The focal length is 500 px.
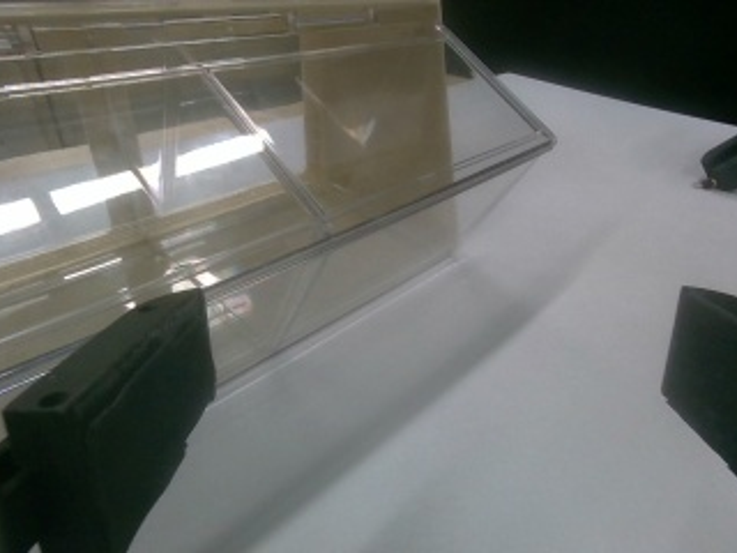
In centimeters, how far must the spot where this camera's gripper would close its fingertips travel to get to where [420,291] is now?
14.8

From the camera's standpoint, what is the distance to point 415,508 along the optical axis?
6.37 inches

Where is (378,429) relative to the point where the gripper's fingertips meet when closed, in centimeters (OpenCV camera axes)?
(-1.0, 5.0, 7.5)

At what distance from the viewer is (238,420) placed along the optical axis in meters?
0.190

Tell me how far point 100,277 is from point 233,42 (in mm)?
137

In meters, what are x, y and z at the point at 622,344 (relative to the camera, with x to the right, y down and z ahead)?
(0.120, 0.032, 0.230)

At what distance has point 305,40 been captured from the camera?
0.712 feet

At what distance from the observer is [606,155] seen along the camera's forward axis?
43.7 centimetres

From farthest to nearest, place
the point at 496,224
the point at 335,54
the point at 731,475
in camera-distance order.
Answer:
the point at 496,224 → the point at 335,54 → the point at 731,475

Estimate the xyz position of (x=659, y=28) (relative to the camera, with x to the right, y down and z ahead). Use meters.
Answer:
(0.352, -0.299, 0.585)

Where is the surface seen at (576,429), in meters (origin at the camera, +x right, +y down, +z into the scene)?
(0.080, 0.059, 0.189)

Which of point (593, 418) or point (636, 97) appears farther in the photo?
point (636, 97)

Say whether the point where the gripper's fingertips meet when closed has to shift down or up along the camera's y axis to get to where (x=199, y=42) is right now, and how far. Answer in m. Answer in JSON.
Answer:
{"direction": "up", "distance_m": 0.092}

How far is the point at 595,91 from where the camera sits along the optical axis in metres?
0.668

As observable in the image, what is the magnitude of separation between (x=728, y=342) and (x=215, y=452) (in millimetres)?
159

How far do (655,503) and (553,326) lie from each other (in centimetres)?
9.4

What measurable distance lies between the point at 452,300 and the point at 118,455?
207 millimetres

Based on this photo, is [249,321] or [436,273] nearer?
[249,321]

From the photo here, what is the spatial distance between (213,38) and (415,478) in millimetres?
174

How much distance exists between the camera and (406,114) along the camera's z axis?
27.1cm

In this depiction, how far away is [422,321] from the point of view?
241 millimetres

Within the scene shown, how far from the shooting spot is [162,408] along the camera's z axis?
0.072 metres

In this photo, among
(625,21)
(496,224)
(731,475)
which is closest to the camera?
(731,475)

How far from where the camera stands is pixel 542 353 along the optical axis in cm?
22.4

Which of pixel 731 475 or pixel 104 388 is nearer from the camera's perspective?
pixel 104 388

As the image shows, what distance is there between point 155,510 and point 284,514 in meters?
0.041

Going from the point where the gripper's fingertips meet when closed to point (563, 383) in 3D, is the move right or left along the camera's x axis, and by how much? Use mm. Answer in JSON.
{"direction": "right", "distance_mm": 69}
